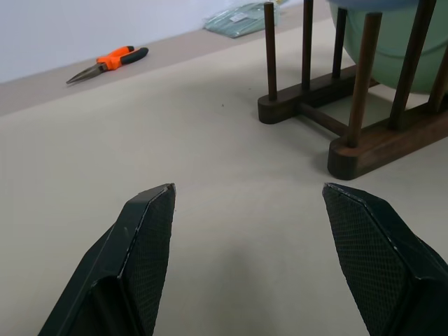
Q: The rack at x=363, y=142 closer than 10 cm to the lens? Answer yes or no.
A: no
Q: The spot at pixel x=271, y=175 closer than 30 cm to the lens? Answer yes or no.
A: yes
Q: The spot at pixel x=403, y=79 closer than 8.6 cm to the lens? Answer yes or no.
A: no
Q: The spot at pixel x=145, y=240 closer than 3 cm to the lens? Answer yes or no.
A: no
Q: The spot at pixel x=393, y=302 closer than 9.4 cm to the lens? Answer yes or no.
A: yes
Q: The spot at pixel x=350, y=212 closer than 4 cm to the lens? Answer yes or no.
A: no
